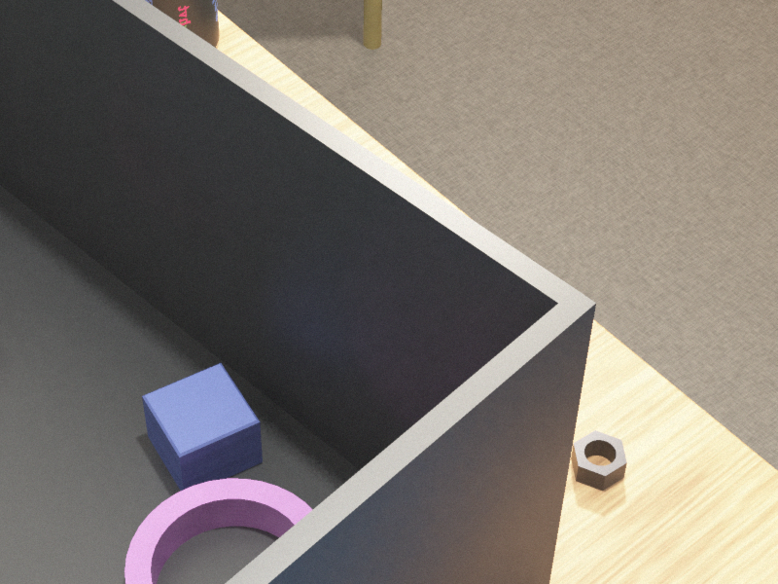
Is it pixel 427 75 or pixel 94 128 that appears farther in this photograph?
pixel 427 75

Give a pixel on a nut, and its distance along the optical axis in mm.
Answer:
(601, 449), 876 mm

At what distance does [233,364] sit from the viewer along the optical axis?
2.973ft

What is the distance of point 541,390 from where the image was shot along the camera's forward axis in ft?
2.179

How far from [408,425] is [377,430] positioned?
30 mm

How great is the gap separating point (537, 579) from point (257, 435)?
16.2 cm

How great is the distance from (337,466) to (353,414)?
0.146 ft

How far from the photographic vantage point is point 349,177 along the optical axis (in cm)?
71.6

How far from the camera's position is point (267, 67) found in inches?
42.70

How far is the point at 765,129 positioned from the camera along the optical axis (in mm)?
2459

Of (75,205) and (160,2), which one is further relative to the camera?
(160,2)

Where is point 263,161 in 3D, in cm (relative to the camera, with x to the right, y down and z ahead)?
(-5.8, -6.0, 76.2)

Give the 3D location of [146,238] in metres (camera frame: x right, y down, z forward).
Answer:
(-0.131, -0.029, 0.898)

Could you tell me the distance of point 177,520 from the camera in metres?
0.818

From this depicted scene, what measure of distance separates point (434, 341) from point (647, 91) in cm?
183.9

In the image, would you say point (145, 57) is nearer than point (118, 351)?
Yes

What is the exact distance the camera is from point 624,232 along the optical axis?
2313 mm

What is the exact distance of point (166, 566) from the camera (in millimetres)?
826
